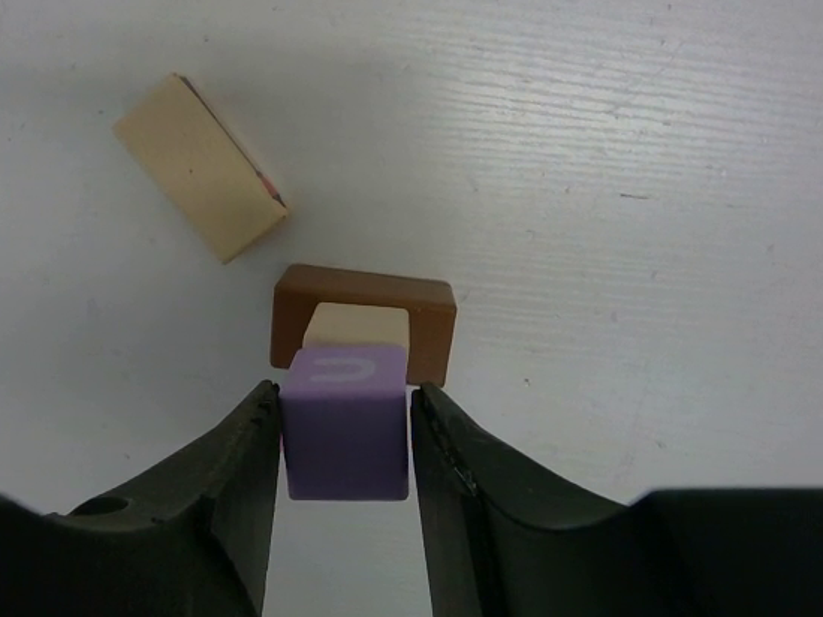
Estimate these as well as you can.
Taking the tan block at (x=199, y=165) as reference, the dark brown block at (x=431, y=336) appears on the right side in the photo.
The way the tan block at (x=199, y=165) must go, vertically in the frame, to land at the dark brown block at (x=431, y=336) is down.
